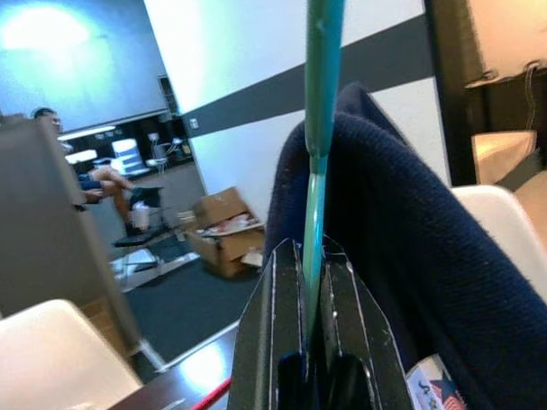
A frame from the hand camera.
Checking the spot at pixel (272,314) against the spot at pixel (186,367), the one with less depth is the spot at pixel (272,314).
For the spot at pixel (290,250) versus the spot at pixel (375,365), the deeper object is the spot at pixel (290,250).
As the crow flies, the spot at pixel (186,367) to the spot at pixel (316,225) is 63 centimeters.
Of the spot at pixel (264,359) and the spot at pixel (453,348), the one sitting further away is the spot at pixel (453,348).
